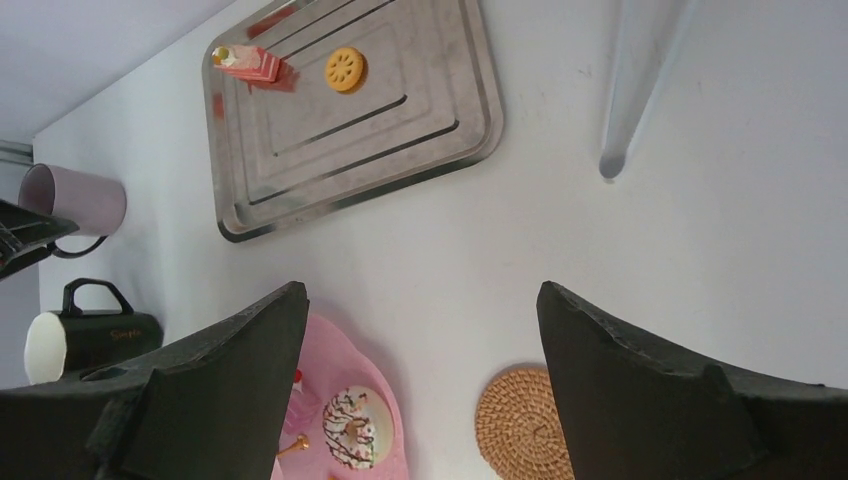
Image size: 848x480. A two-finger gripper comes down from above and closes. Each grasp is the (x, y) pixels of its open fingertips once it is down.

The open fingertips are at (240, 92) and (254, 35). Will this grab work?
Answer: Yes

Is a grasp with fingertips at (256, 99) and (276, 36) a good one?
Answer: Yes

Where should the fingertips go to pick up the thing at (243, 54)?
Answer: [[244, 85], [253, 42]]

